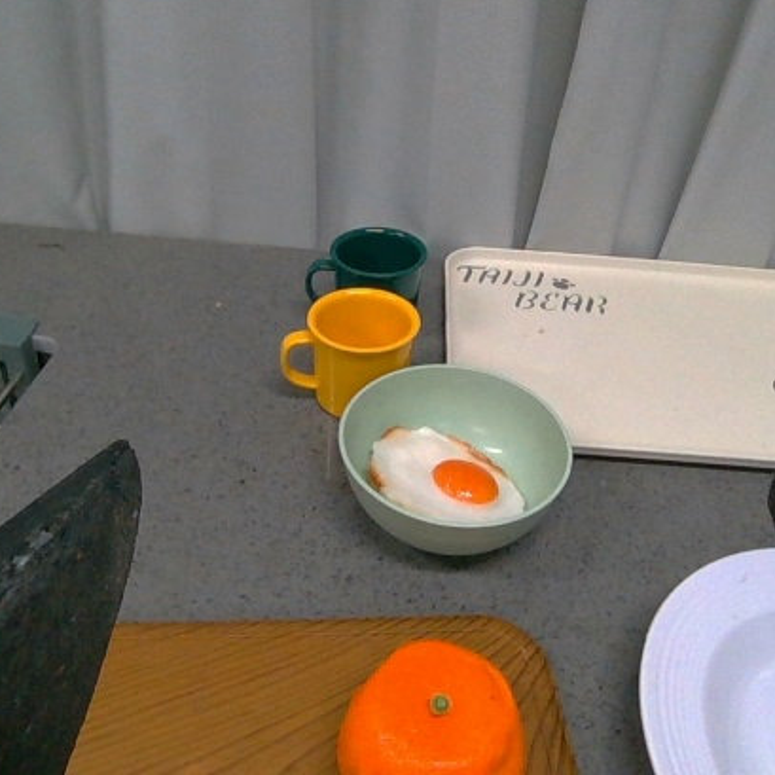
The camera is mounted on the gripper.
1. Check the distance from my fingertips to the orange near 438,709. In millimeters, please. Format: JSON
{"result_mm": 224}
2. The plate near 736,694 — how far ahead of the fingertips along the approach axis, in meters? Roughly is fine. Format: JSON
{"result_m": 0.15}
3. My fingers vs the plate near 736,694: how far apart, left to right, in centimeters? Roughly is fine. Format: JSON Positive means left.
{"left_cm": -16}
